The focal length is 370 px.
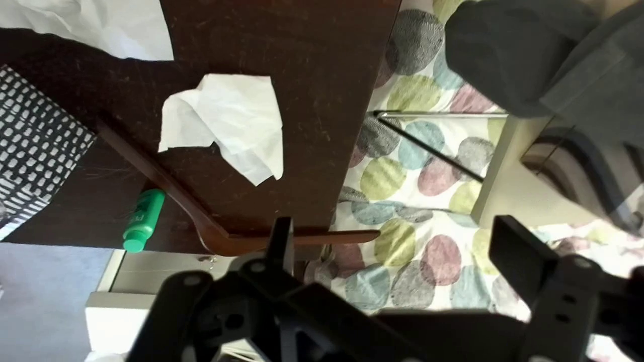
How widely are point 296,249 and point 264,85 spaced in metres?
0.293

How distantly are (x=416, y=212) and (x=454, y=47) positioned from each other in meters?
0.595

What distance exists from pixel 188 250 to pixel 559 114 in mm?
530

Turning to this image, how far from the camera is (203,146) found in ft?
1.508

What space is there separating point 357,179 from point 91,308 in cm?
82.3

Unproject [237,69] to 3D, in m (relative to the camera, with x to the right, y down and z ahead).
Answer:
(-0.101, -0.133, 0.428)

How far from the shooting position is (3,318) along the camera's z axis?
5.592ft

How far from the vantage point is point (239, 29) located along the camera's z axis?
404mm

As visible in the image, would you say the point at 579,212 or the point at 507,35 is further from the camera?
the point at 579,212

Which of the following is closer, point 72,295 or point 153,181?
point 153,181

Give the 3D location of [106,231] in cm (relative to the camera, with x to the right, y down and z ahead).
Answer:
(-31.8, 6.9, 53.8)

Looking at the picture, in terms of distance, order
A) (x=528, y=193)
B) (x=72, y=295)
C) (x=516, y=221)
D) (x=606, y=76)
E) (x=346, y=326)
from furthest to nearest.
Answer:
1. (x=72, y=295)
2. (x=528, y=193)
3. (x=606, y=76)
4. (x=516, y=221)
5. (x=346, y=326)

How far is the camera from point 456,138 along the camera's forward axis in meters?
0.968

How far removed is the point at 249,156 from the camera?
491 millimetres

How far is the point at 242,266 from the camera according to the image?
0.116 meters

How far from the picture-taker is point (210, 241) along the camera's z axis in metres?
0.569

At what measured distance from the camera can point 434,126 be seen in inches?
37.15

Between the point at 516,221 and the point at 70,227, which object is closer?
the point at 516,221

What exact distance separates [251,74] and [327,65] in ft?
0.294

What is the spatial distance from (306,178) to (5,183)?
32.9cm

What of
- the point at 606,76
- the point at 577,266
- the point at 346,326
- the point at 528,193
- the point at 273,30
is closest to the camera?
the point at 346,326

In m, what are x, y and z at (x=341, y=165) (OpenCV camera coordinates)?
(0.023, -0.027, 0.526)

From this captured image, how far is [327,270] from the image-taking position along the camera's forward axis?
3.513 ft
